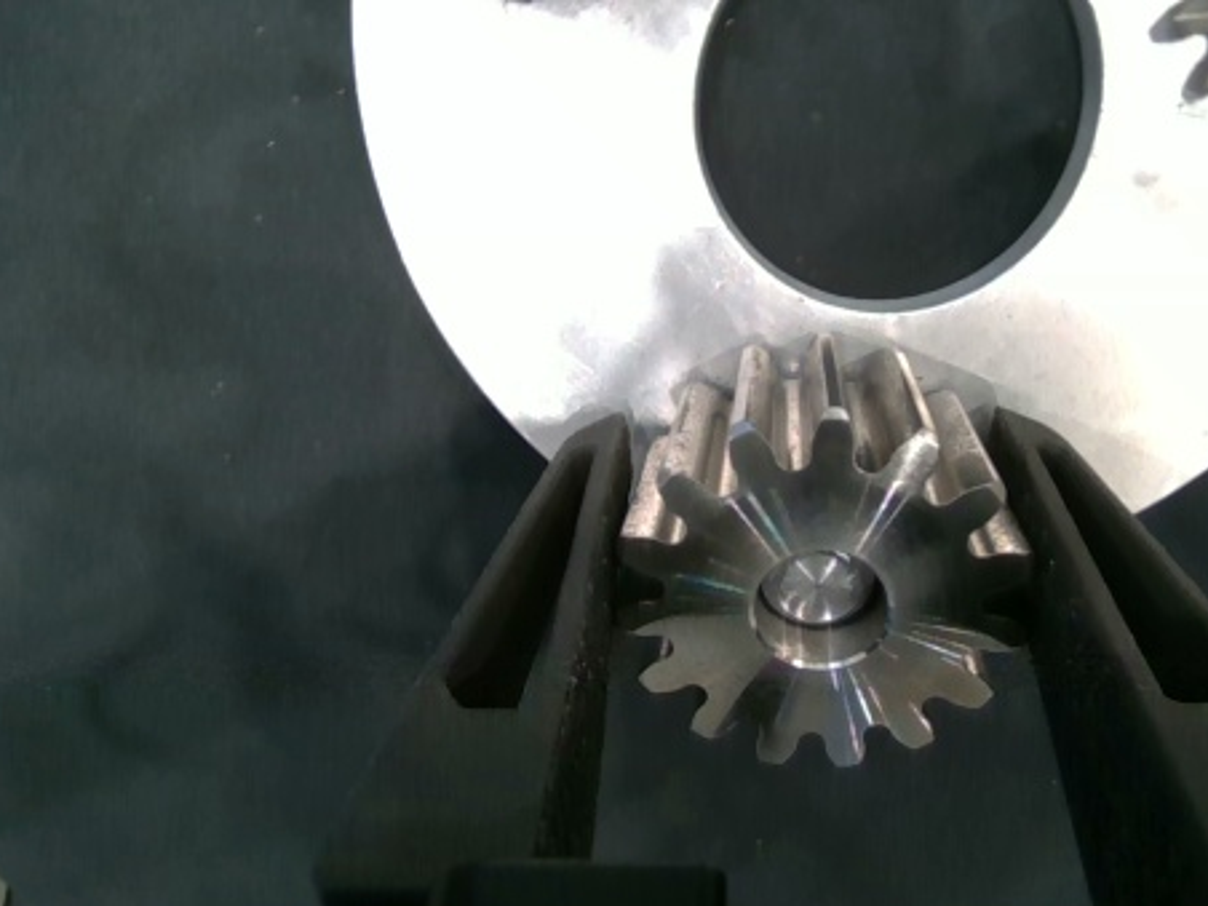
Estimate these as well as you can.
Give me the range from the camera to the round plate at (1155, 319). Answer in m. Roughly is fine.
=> About 0.12 metres.
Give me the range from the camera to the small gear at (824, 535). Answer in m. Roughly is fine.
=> About 0.10 metres.
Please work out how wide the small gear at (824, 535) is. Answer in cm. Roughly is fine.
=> About 4 centimetres.
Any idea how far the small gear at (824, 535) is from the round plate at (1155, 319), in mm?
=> About 57 millimetres.
